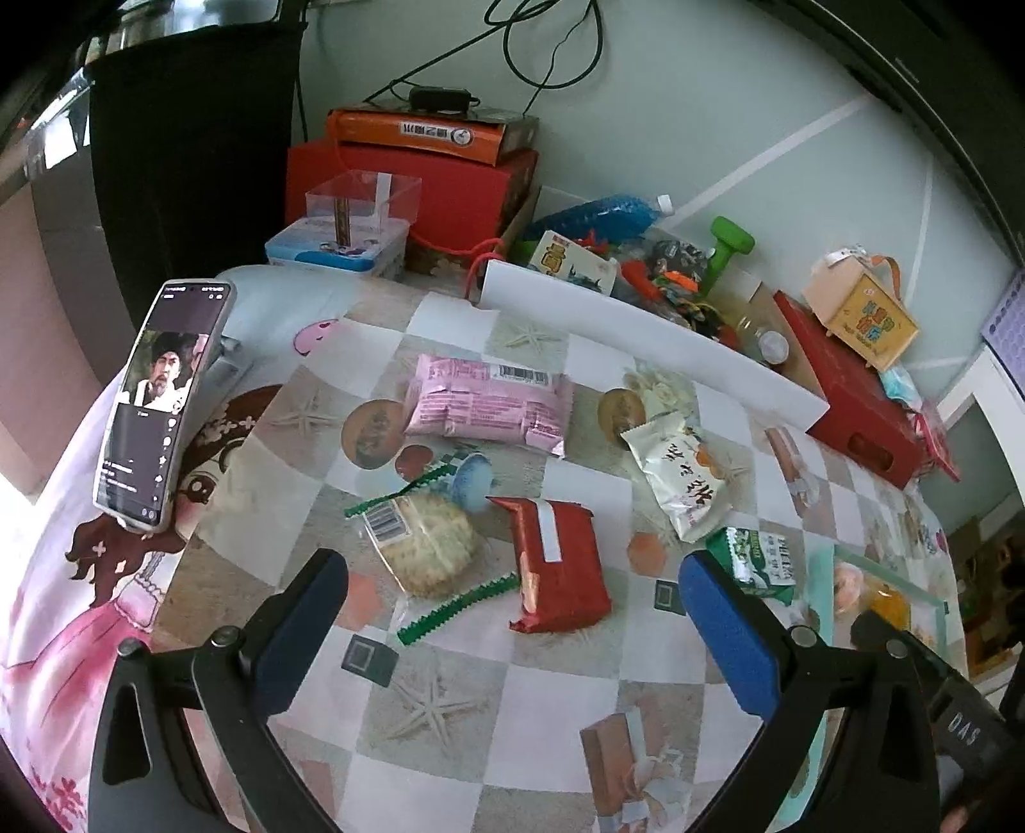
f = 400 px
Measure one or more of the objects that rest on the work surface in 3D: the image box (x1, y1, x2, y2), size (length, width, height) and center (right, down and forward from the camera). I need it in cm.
- pink snack package: [406, 354, 573, 458]; [10.2, 5.0, 3.6]; [-1.4, -0.4, 24.4] cm
- white snack packet: [621, 411, 730, 543]; [8.9, 5.4, 2.0]; [11.7, 4.1, 25.8] cm

